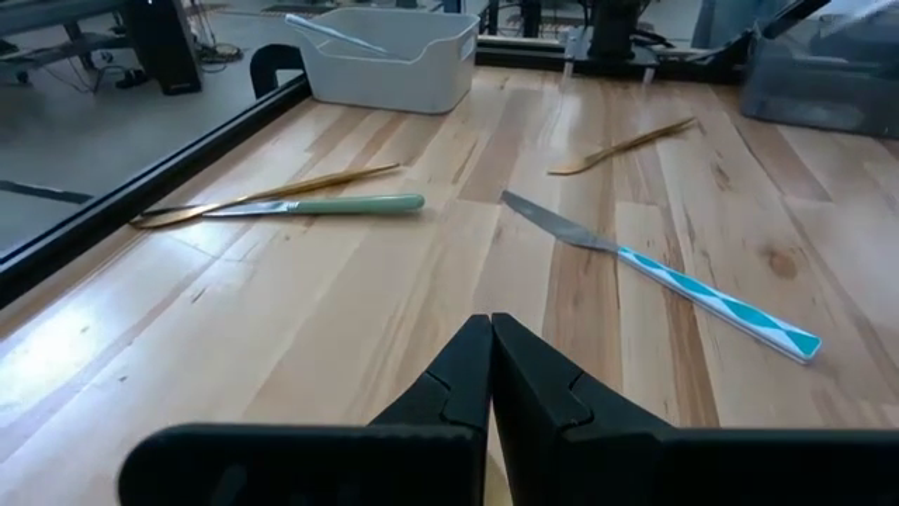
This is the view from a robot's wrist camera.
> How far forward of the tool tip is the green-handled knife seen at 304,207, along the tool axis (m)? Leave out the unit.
0.250
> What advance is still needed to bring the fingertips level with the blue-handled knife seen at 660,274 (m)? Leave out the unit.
0.175
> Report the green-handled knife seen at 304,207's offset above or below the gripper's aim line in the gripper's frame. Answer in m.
down: 0.029
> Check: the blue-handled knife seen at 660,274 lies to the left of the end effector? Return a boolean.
False
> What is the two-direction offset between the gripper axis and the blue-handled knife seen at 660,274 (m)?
right: 0.124, down: 0.055
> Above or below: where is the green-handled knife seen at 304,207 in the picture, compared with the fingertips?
Above
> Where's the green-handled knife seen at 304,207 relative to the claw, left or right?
left
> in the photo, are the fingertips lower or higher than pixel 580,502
Higher
